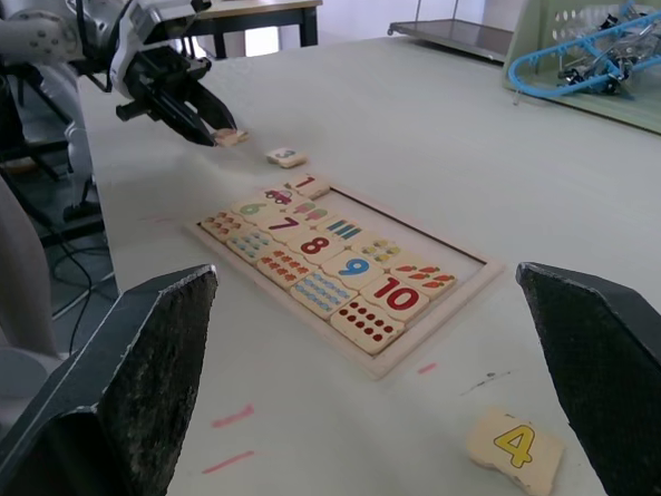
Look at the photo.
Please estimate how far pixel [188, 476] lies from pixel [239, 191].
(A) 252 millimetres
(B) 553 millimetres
A

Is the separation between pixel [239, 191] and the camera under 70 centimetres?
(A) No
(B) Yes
B

